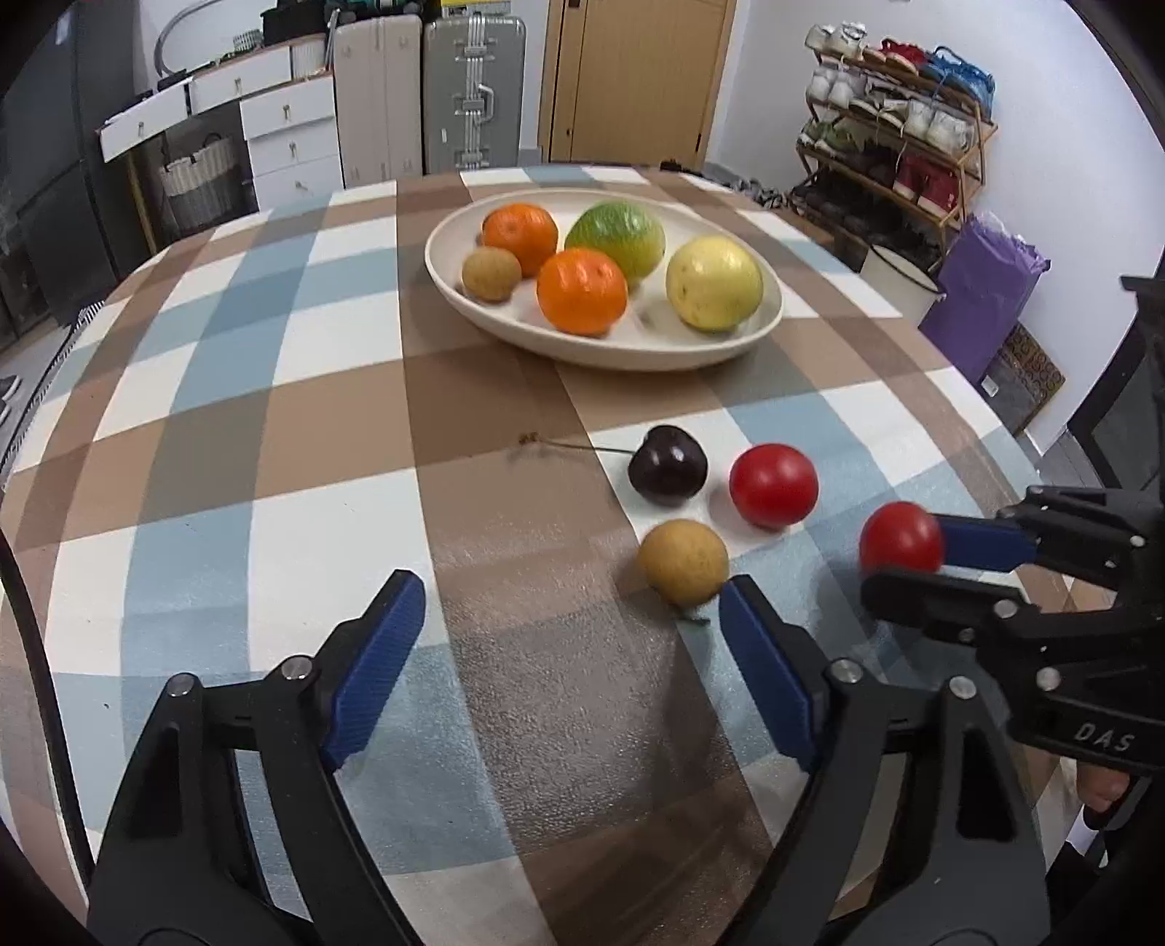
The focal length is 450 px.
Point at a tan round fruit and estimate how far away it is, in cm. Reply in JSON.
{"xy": [683, 562], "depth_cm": 14.6}
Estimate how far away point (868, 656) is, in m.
0.152
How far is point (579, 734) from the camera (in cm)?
13.0
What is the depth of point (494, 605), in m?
0.157
